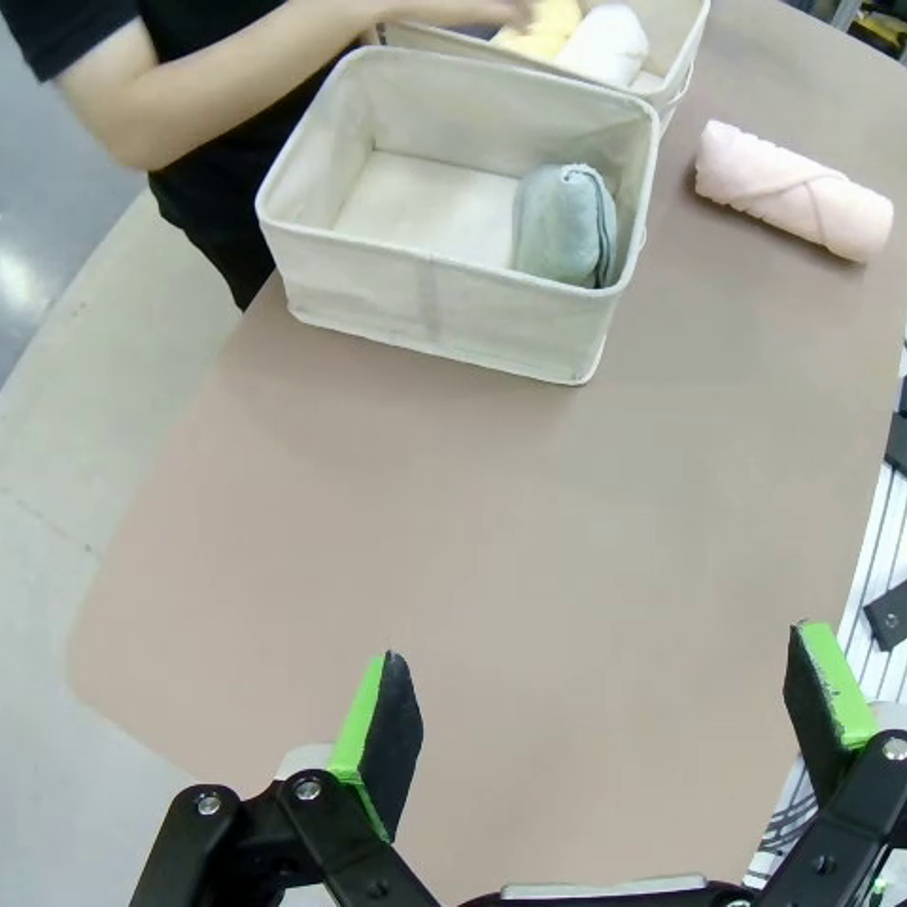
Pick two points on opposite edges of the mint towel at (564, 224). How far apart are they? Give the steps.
Physical size ≈ 7.4 cm
Endpoints: (516, 222), (614, 227)
Size in pixels = √((614 − 516)² + (227 − 222)²) = 98 px
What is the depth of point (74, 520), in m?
1.332
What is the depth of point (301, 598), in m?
0.508
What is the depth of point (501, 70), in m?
0.529
